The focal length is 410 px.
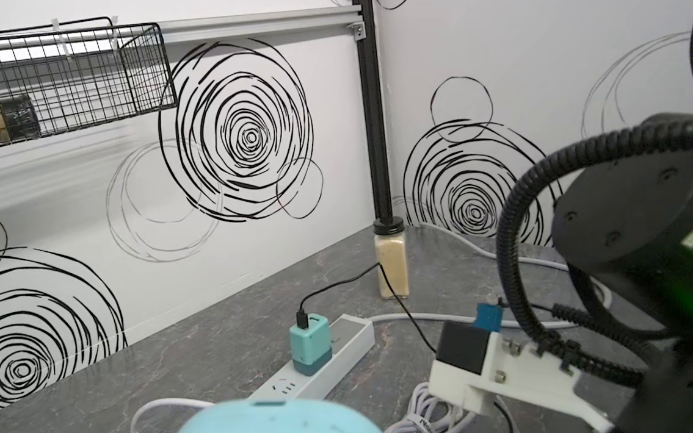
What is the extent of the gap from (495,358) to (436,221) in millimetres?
674

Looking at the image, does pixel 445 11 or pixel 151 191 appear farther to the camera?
pixel 445 11

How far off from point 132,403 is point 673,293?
498 millimetres

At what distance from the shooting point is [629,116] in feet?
2.136

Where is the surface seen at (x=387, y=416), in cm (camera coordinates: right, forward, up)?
(3.5, 40.5, -18.1)

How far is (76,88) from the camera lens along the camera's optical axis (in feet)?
1.641

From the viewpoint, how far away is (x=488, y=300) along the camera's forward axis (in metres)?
0.581

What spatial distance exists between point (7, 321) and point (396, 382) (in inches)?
20.68

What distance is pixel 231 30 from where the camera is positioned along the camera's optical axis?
671 mm

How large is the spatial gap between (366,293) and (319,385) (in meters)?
0.226

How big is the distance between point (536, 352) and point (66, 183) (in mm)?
597

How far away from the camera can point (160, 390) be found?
1.529 feet

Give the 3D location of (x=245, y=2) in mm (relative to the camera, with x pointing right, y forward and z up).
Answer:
(-181, 705, 352)

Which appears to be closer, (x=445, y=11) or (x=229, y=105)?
(x=229, y=105)

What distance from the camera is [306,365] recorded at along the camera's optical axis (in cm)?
41.5

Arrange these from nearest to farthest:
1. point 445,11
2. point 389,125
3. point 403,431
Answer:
point 403,431 < point 445,11 < point 389,125

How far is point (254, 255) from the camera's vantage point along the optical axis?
764mm

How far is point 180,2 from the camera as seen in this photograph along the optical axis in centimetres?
61.9

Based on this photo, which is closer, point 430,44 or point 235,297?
point 235,297

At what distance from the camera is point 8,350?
497 mm

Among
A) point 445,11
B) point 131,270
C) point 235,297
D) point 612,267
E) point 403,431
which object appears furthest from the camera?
point 445,11

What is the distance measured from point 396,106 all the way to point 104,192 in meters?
0.605

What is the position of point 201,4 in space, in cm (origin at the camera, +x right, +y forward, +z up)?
(-24.0, 64.6, 32.6)
